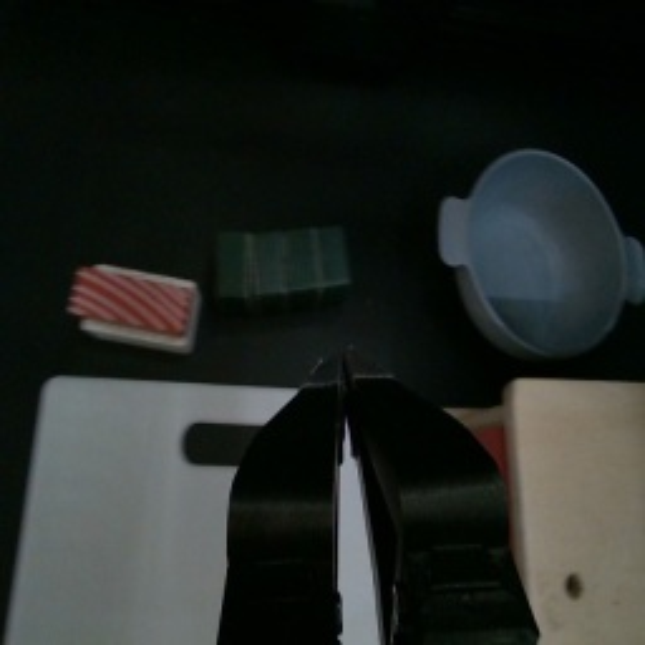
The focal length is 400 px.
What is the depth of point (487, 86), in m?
0.38
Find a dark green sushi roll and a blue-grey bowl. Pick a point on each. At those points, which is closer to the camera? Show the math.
Dark green sushi roll: at (278, 265), depth ≈ 28.9 cm
Blue-grey bowl: at (537, 245), depth ≈ 33.9 cm
Compare the depths: 28.9 < 33.9
Closer to the camera: dark green sushi roll
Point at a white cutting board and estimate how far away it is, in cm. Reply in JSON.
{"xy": [142, 492], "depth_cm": 27.6}
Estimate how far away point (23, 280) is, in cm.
30.1
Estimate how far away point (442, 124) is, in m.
0.37
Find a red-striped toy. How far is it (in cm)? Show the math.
Location: (134, 306)
Edges: (72, 295), (198, 320)
Apparent size = √((198 − 72)² + (320 − 295)²) = 128 px
Real size ≈ 9.0 cm
Distance = focal length × real size / apparent size = 400 × 9.0 / 128 = 28.1 cm
